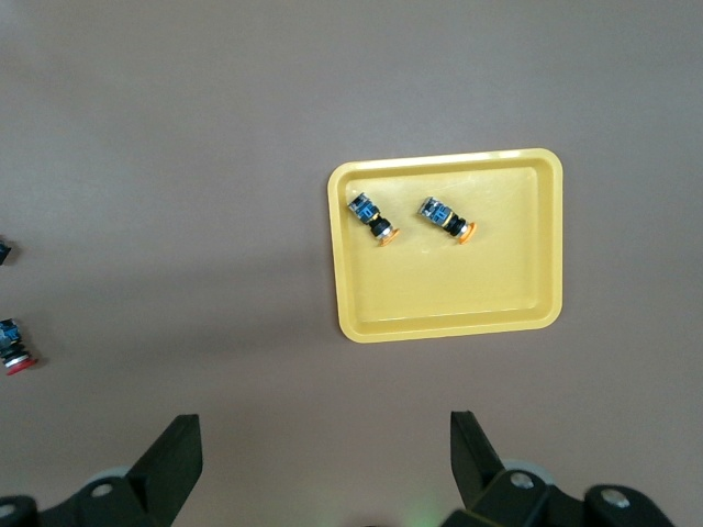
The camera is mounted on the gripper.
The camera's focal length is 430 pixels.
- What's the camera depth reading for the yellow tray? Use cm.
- approximately 65 centimetres
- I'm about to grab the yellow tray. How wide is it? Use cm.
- approximately 34 centimetres
